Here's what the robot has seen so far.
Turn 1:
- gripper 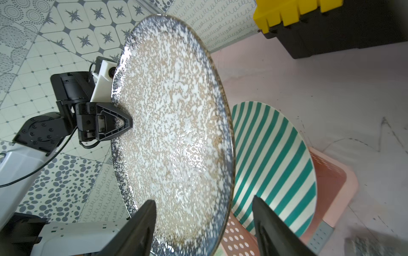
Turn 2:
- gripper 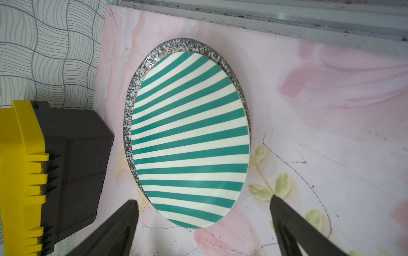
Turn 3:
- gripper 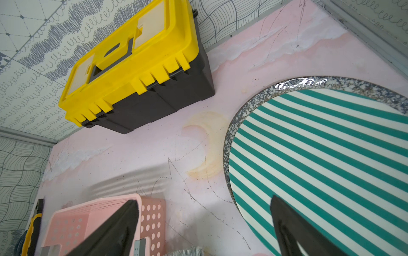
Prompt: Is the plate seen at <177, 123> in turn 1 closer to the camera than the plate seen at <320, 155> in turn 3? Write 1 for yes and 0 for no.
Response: 1

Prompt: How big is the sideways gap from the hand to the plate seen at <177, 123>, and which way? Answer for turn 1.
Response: left: 2.9 centimeters

